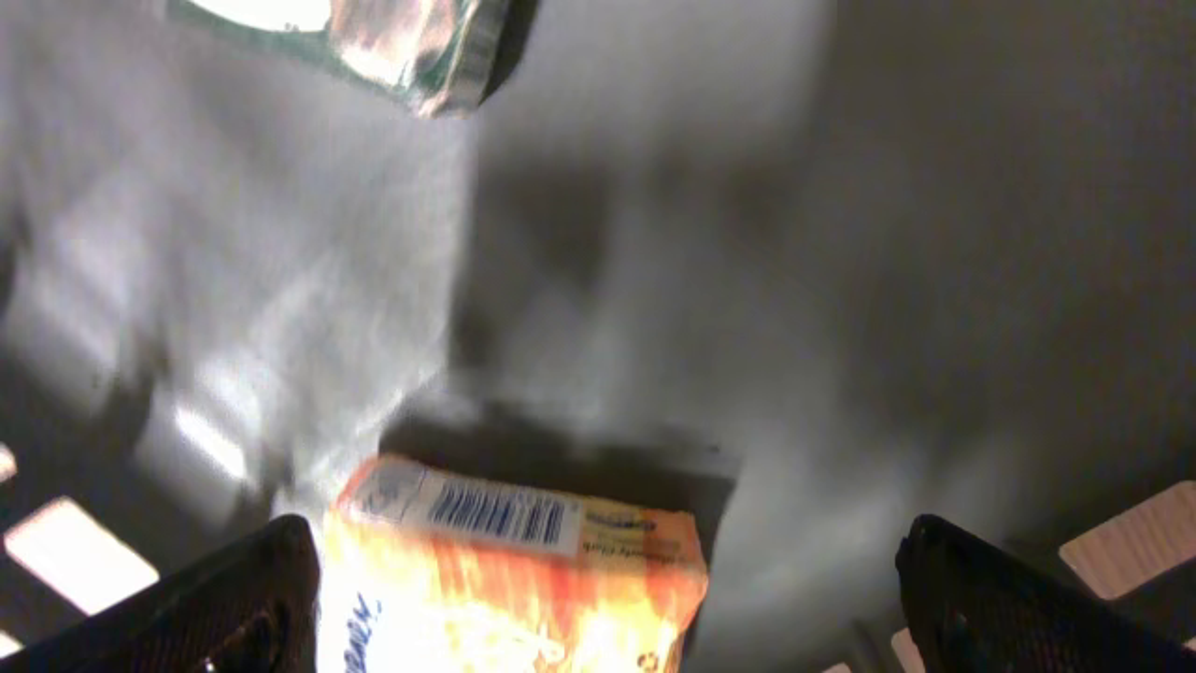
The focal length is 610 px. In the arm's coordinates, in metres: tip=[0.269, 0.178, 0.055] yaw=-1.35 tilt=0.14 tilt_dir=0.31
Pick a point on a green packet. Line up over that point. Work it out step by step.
Green packet: pixel (408, 47)
Where the gripper would land: (600, 443)
Offset right in the image: about -0.028 m
Offset up in the image: about 0.074 m
Image right, in the arm's axes = (cos(yaw), sin(yaw)) = (cos(-1.35), sin(-1.35)) = (0.219, -0.976)
Image up, in the arm's axes = (-sin(yaw), cos(yaw)) = (0.976, 0.219)
Move = offset right * image right + offset up * image up = -0.028 * (0.219, -0.976) + 0.074 * (0.976, 0.219) = (0.066, 0.044) m
Goal = tip + move = (0.269, 0.178) + (0.066, 0.044) = (0.335, 0.222) m
Length of the move = sqrt(0.066^2 + 0.044^2) = 0.079 m
Lined up before moving (within 0.02 m)? 0.079 >= 0.02, so no
